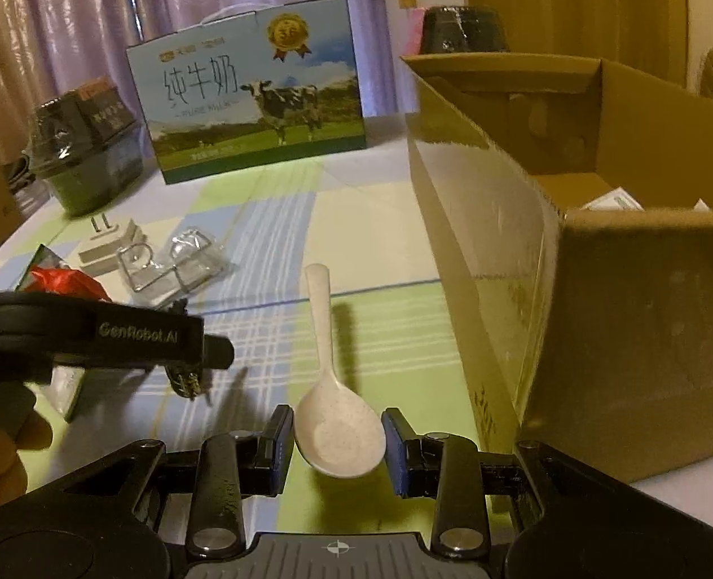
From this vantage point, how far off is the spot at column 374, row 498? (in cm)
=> About 16.4 cm
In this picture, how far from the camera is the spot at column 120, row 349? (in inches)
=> About 5.0 in
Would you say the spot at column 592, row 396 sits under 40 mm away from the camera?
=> Nope
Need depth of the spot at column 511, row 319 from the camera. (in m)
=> About 0.117 m
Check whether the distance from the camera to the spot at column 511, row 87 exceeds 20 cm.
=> Yep
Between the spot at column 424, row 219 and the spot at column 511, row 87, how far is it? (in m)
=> About 0.160 m
